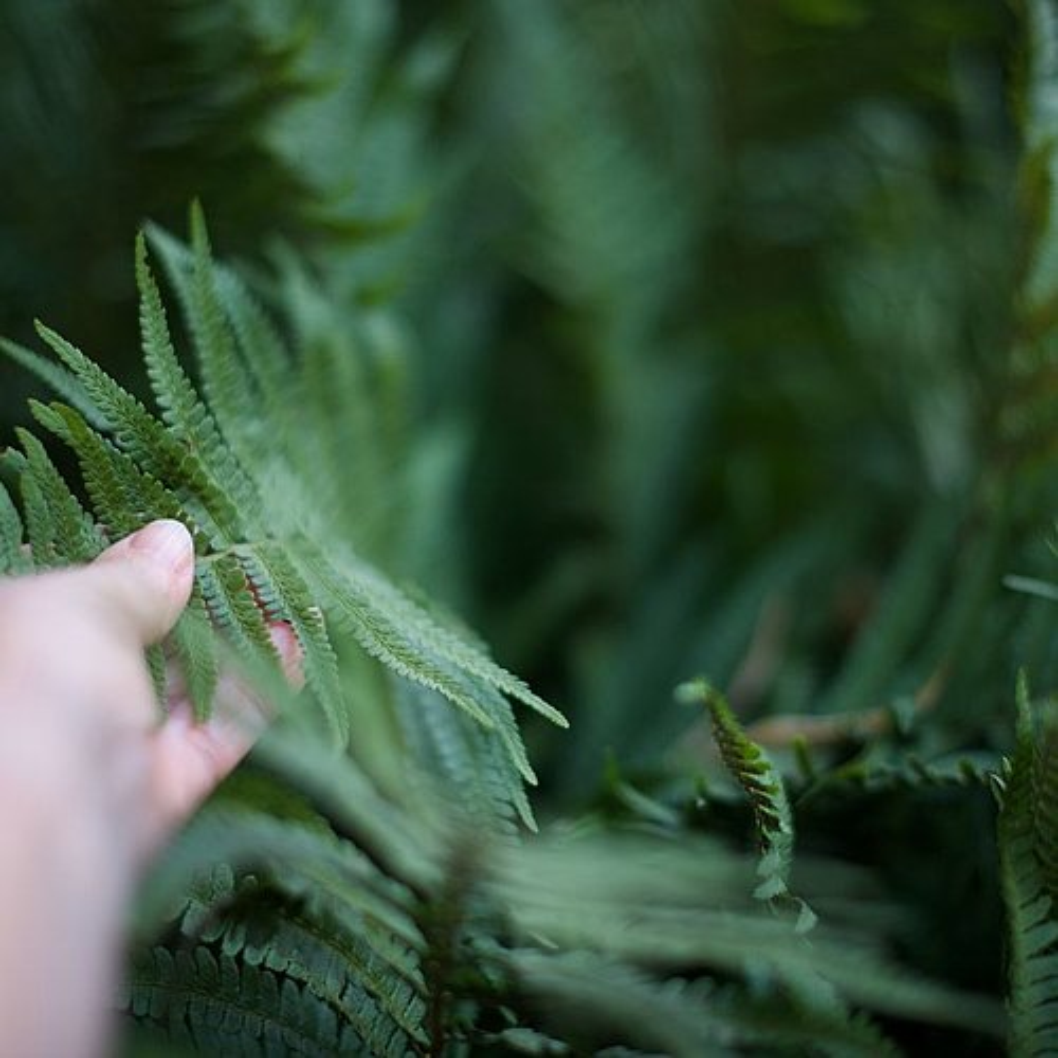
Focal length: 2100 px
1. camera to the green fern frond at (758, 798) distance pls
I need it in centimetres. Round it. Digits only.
44
